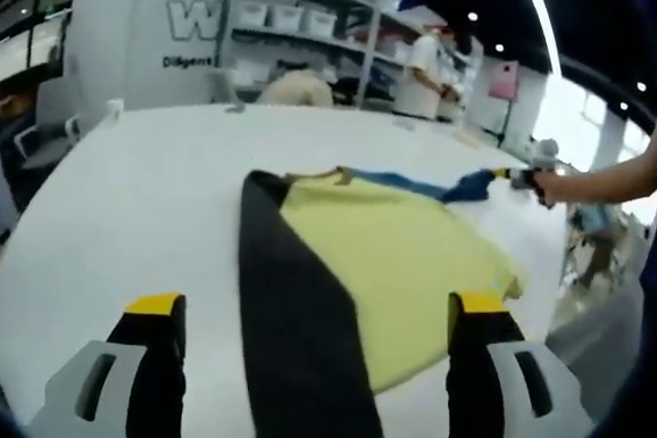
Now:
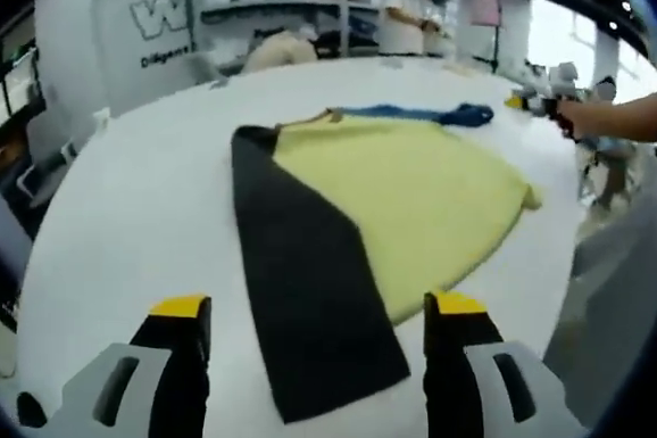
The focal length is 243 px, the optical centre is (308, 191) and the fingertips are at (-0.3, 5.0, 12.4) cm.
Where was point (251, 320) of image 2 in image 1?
[243, 366]
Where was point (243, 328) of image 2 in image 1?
[235, 369]
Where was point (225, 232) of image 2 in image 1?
[224, 273]
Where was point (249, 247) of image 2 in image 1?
[248, 299]
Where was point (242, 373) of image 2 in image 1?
[229, 411]
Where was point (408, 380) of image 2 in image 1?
out of view
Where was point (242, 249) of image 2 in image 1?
[240, 298]
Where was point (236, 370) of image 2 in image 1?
[225, 407]
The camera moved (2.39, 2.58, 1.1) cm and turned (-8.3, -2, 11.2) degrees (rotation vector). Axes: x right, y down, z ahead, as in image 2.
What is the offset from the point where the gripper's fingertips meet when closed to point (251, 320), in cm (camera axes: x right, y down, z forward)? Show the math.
Same point in image 1: (243, 366)
Lens distortion: large, but it mostly cancels out here
Corrected for the turn = (243, 366) rotated by (8.3, 2, -11.2) degrees = (286, 324)
Parallax in x = 286 - 251 = 35 px
Pixels from centre = 286 - 308 = -22 px
Depth = (focal length * move right - pixels from centre * move ahead) / parallax = (243 * 2.39 - (-22) * 1.1) / 35 = (580.77 - (-24.2)) / 35 = 604.97 / 35 = 17.3 cm
Right of the camera ≈ -4.6 cm
Down from the camera ≈ 10.4 cm
Offset = (right, down, depth) - fingertips = (-4.6, 10.4, 17.3) - (-0.3, 5.0, 12.4) = (-4.3, 5.4, 4.9) cm
Between the fingers? no
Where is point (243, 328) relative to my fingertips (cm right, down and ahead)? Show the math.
Same point in image 1: (235, 369)
Lens distortion: large, but it mostly cancels out here
Corrected for the turn = (235, 369) rotated by (8.3, 2, -11.2) degrees = (279, 328)
Parallax in x = 279 - 243 = 36 px
Pixels from centre = 279 - 308 = -29 px
Depth = (focal length * move right - pixels from centre * move ahead) / parallax = (243 * 2.39 - (-29) * 1.1) / 36 = (580.77 - (-31.9)) / 36 = 612.67 / 36 = 17.0 cm
Right of the camera ≈ -5.3 cm
Down from the camera ≈ 11.1 cm
Offset = (right, down, depth) - fingertips = (-5.3, 11.1, 17.0) - (-0.3, 5.0, 12.4) = (-5.0, 6.1, 4.6) cm
Between the fingers? no
